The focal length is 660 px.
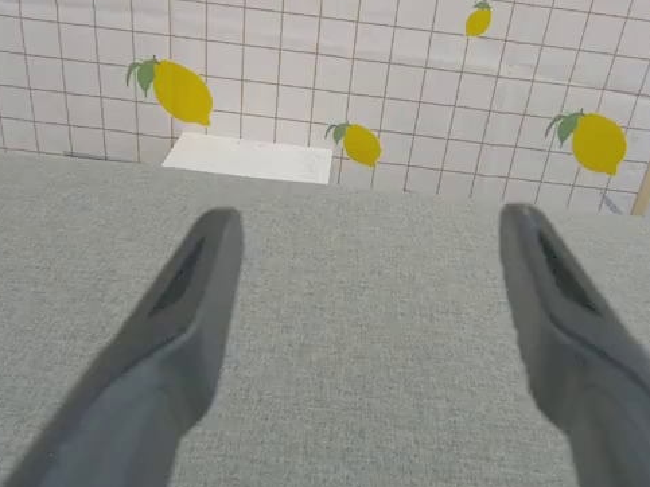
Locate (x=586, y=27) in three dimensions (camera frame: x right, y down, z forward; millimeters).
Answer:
(343, -285, 832)

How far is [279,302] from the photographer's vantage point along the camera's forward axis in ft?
1.042

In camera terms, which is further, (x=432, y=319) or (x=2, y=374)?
(x=432, y=319)

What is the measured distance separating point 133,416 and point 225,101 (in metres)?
0.885

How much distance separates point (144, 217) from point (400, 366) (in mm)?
178

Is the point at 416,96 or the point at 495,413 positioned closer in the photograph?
the point at 495,413

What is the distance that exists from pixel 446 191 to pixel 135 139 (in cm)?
46.7

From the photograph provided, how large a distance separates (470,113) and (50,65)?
0.591 metres

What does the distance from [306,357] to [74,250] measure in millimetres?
142

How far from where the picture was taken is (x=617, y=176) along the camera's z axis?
0.951 meters

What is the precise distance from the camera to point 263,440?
0.252 metres

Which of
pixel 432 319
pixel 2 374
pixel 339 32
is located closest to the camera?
pixel 2 374

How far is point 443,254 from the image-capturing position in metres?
0.365

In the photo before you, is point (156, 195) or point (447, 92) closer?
point (156, 195)

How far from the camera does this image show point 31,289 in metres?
0.318

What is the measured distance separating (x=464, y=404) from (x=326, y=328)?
0.070m

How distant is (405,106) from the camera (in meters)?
0.912

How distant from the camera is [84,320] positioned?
301mm

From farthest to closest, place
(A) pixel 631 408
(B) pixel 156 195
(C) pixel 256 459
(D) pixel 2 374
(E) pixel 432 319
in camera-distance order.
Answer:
(B) pixel 156 195
(E) pixel 432 319
(D) pixel 2 374
(C) pixel 256 459
(A) pixel 631 408

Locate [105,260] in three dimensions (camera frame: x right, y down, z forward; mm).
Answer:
(-111, 7, 340)

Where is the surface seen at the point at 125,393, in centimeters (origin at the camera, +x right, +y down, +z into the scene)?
(-2.3, 1.7, 7.8)

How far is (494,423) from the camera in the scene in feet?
0.866

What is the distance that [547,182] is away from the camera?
96.4 cm
